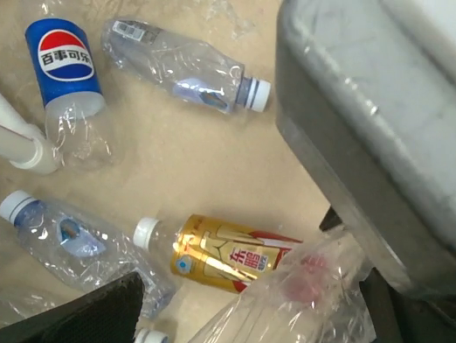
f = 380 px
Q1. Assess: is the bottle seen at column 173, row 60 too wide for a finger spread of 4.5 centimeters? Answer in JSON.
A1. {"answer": true}

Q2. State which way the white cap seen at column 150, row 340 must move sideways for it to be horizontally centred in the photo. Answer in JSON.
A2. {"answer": "right"}

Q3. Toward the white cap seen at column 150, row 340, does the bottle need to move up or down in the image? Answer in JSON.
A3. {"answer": "down"}

